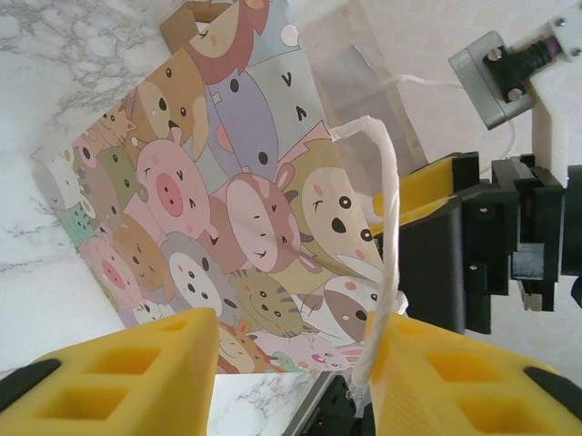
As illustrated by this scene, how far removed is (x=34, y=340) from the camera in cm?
27.0

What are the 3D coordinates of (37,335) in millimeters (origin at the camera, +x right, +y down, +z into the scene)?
(-195, 92, 272)

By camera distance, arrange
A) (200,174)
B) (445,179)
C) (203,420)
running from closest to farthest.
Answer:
(203,420) < (200,174) < (445,179)

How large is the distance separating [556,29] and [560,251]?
0.089 metres

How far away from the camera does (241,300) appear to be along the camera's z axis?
21.5 cm

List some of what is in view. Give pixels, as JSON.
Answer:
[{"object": "white cord handle", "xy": [389, 227]}]

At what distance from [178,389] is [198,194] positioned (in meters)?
0.144

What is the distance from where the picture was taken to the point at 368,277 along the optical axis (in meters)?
0.159

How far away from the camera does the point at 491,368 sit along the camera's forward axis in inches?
2.50

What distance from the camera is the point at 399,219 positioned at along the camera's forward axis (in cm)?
16.3

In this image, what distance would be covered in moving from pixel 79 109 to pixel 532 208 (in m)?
0.380

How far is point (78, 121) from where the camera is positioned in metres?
0.342

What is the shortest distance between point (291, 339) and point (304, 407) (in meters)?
0.335

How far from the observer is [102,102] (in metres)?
0.368

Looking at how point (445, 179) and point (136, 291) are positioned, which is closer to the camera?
point (445, 179)

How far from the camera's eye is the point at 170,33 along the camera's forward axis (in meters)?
0.454

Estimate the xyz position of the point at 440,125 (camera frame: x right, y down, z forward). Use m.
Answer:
(0.250, -0.151, 0.587)

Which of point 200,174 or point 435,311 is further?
point 200,174
